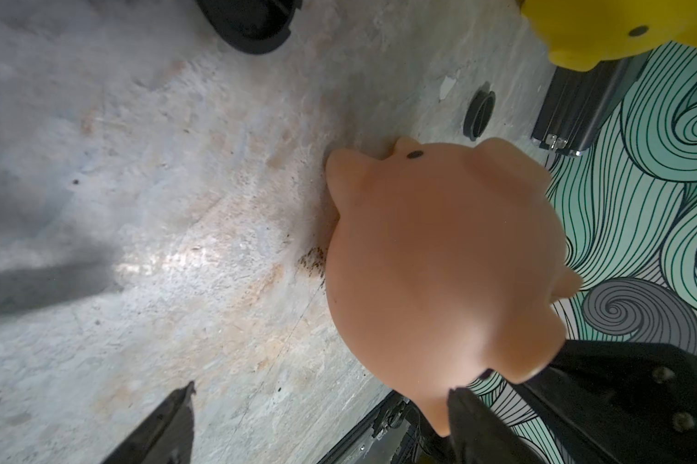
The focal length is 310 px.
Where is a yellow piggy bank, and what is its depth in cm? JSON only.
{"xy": [609, 1], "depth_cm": 16.7}
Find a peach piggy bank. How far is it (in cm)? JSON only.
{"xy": [447, 271], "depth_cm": 11.6}
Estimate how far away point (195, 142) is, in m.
0.10
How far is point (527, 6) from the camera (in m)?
0.21
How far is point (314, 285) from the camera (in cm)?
19.2
